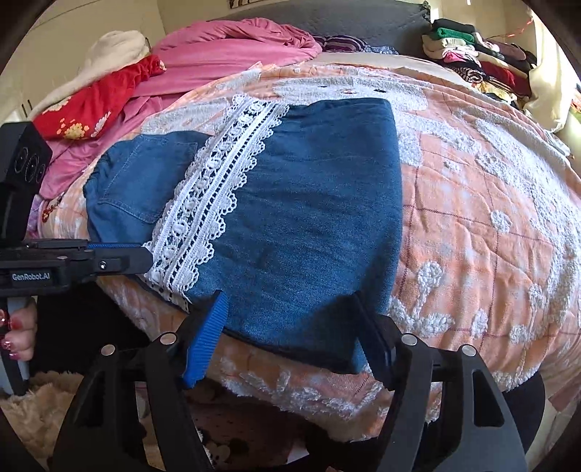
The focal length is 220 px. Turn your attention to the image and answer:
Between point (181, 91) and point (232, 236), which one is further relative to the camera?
point (181, 91)

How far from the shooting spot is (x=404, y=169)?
159mm

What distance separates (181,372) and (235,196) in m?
0.117

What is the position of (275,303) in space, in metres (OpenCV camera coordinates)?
(-0.007, 0.033, 0.110)

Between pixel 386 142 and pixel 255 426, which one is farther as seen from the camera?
pixel 255 426

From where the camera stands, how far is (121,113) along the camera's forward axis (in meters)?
0.433

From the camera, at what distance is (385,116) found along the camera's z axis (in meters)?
0.163

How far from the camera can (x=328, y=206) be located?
13.0 cm

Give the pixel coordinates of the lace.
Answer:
[210,196]

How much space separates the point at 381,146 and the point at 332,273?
10.4 centimetres

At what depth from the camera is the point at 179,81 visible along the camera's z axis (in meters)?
0.521

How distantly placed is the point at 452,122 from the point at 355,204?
0.876 ft

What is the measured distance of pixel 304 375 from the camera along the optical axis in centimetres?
12.0

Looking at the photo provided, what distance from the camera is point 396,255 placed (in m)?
0.115

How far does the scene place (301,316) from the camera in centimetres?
10.5

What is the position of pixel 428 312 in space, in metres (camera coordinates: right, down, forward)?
(0.081, 0.043, 0.105)

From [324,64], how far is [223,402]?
3.384 feet

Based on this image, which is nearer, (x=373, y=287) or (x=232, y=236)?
(x=373, y=287)
